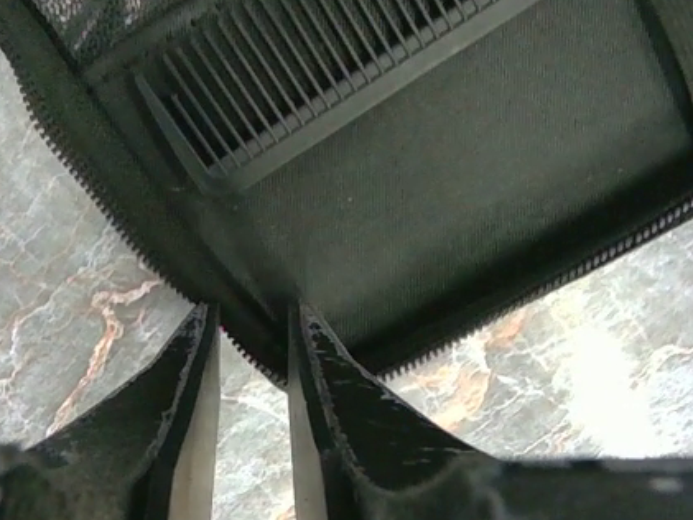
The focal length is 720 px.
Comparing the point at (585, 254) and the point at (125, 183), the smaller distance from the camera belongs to the point at (125, 183).
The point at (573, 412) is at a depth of 181 mm.
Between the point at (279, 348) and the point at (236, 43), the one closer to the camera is the point at (236, 43).
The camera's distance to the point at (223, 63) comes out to 123 mm.
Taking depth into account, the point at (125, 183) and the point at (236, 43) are 33 mm apart.
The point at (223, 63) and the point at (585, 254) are 85 mm apart.
